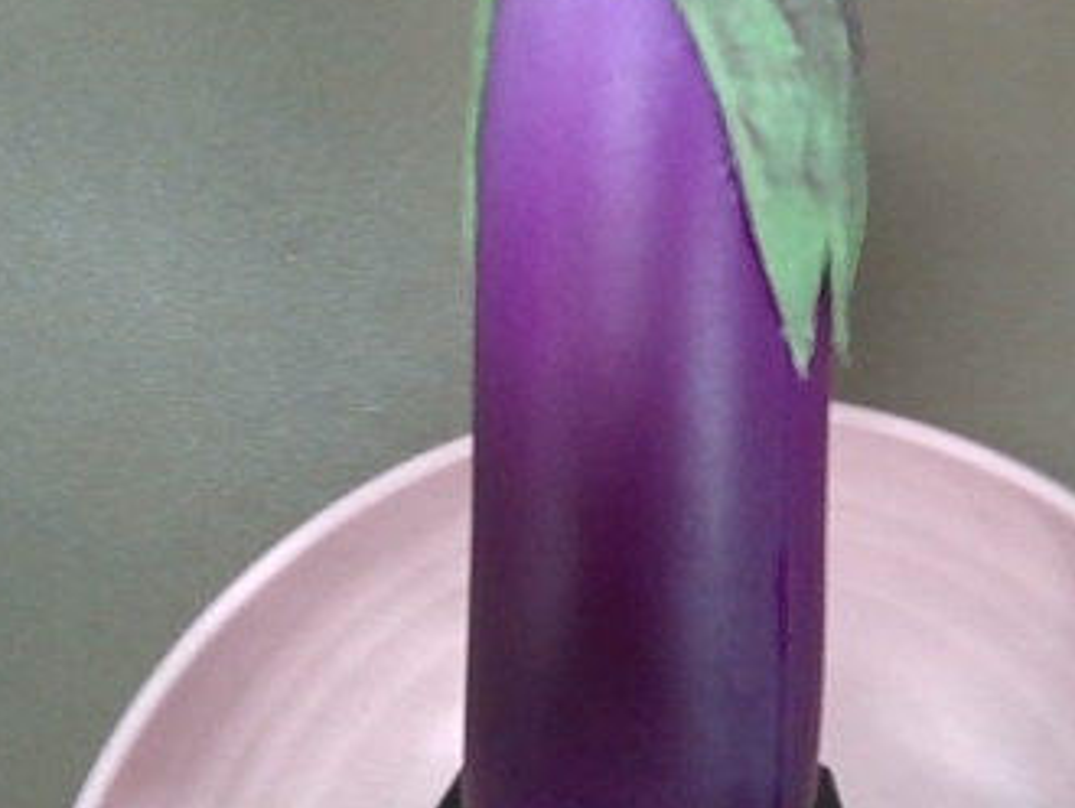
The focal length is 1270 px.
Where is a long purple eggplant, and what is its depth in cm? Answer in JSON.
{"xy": [666, 109], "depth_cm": 10.2}
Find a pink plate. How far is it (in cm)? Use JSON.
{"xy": [1063, 750], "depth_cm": 20.8}
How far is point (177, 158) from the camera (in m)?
0.21
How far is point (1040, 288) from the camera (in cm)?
21.8
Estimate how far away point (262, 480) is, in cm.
20.9
